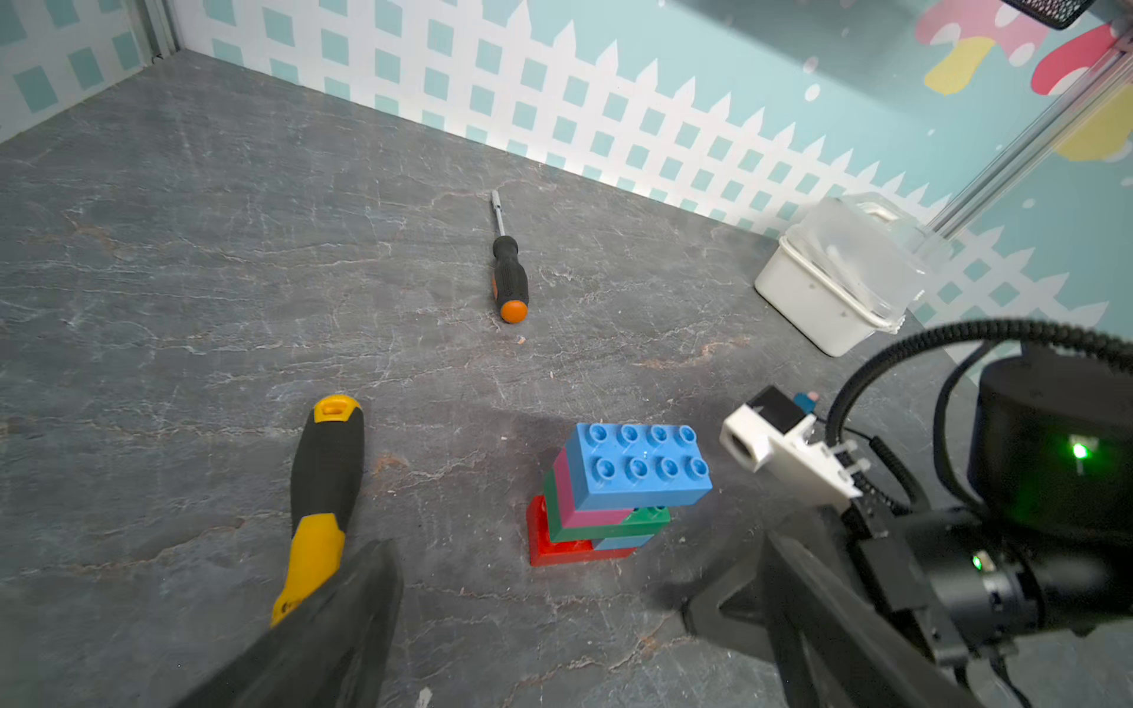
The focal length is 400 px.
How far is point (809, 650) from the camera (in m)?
0.080
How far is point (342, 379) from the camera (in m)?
0.260
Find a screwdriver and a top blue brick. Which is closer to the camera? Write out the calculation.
Screwdriver: pixel (509, 276), depth ~ 33.9 cm
Top blue brick: pixel (635, 465), depth ~ 18.2 cm
Compare the depths: 18.2 < 33.9
Closer: top blue brick
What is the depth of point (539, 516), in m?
0.225
